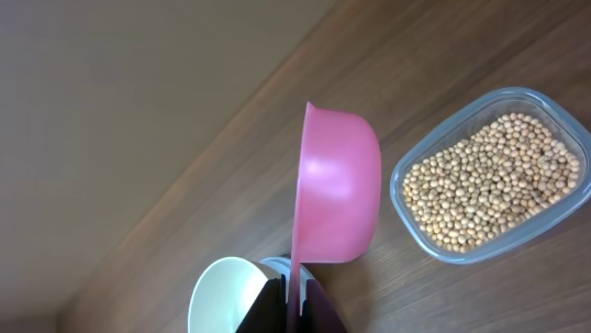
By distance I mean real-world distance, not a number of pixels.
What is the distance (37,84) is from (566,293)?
623mm

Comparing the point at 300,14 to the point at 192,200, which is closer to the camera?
the point at 300,14

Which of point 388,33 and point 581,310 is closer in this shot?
point 581,310

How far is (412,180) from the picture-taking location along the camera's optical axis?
355mm

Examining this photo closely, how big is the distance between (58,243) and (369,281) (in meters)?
0.652

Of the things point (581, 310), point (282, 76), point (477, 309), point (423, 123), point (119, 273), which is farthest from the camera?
point (119, 273)

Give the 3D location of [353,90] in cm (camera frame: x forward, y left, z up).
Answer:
(49.4, -8.0, 10.5)

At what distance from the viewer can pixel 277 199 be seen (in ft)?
1.795

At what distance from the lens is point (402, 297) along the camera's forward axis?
15.97 inches

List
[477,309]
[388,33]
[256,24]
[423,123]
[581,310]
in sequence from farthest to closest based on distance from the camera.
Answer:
[256,24]
[388,33]
[423,123]
[477,309]
[581,310]

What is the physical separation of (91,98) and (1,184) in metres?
0.218

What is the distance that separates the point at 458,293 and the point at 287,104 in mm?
355

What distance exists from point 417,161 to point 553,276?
0.521 feet

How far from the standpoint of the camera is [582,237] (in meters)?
0.315

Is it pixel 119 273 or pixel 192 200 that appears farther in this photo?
pixel 119 273

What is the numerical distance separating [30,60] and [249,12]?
10.95 inches

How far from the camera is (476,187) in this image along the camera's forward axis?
0.331 metres

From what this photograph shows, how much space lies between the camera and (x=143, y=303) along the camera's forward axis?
729 millimetres

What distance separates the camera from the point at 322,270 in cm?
47.6

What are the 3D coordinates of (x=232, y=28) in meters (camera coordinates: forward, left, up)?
(0.501, 0.089, 0.196)

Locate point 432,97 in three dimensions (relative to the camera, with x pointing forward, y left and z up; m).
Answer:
(0.423, -0.163, 0.082)

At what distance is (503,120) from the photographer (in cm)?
33.7

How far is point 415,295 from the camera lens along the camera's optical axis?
1.301ft
